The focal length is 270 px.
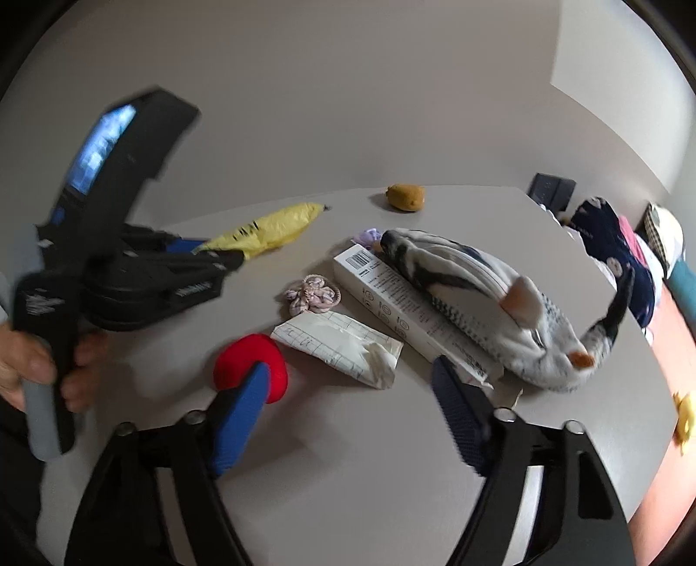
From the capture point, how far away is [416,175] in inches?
13.11

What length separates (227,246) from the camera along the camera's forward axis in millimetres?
191

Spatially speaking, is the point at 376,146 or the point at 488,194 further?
the point at 488,194

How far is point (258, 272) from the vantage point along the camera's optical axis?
0.225 m

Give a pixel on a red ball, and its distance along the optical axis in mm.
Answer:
(243, 351), 150 mm

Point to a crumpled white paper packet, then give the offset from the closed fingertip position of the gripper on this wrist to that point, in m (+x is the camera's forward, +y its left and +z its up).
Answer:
[343,344], offset (0.021, 0.005, 0.008)

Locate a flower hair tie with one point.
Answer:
[311, 296]

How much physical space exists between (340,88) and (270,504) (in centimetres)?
35.6

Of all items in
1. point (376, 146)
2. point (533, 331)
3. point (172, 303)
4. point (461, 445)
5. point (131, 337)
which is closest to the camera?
point (461, 445)

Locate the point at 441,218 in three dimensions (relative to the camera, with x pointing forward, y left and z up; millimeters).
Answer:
(295, -108, 89)

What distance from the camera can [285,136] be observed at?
248mm

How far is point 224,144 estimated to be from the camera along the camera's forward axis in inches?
9.10

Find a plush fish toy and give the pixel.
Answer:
(487, 296)

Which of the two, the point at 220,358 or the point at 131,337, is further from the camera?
the point at 131,337

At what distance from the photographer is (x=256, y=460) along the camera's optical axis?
12.9 cm

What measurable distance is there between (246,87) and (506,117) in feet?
1.149

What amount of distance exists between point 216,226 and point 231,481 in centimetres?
25.4

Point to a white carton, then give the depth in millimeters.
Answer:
(409, 314), 172 millimeters

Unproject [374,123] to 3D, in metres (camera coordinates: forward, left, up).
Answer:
(0.262, -0.028, 0.197)

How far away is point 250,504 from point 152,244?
189 mm

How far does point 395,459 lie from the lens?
0.135 meters

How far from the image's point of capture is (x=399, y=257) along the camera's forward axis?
186 millimetres
